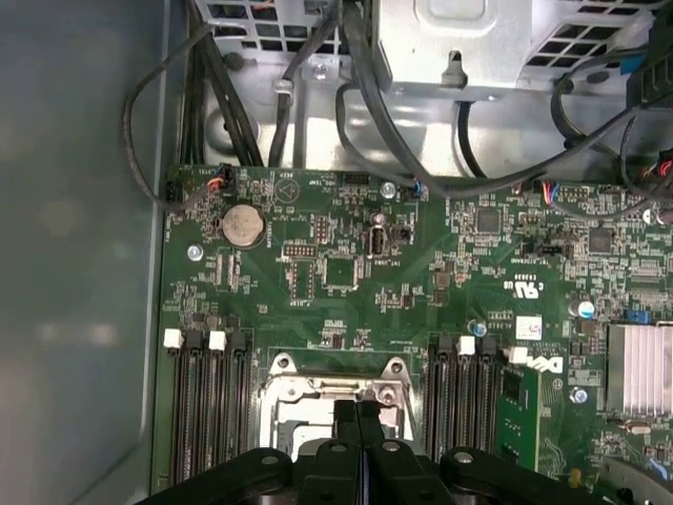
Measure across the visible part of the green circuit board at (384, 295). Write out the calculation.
Actual size ≈ 22.9 cm
Edges: (164, 242), (607, 349)
Size in the image = √((607 − 164)² + (349 − 242)²) = 456 px
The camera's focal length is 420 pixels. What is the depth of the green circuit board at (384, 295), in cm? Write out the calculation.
Distance from the camera = focal length × actual size ÷ size in the image = 420 × 22.9 ÷ 456 = 21.1 cm
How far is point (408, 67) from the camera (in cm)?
12.9
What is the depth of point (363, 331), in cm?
20.7
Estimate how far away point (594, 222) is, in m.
0.211
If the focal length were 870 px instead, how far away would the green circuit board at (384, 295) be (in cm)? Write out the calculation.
Distance from the camera = focal length × actual size ÷ size in the image = 870 × 22.9 ÷ 456 = 43.7 cm
